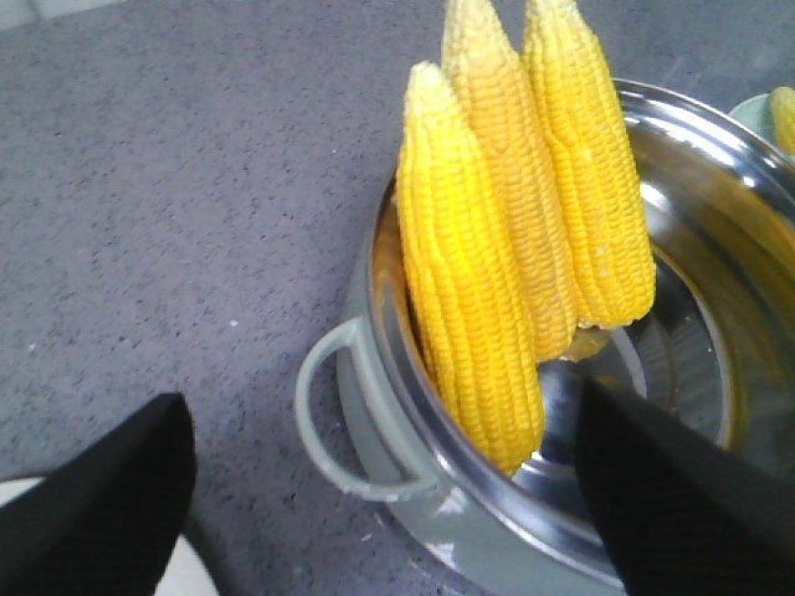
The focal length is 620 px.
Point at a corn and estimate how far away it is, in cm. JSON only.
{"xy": [462, 272], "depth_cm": 24.6}
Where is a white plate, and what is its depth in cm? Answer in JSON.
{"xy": [186, 577], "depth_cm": 28.9}
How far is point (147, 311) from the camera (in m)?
0.375
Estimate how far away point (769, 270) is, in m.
0.322
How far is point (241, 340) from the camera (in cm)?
37.3
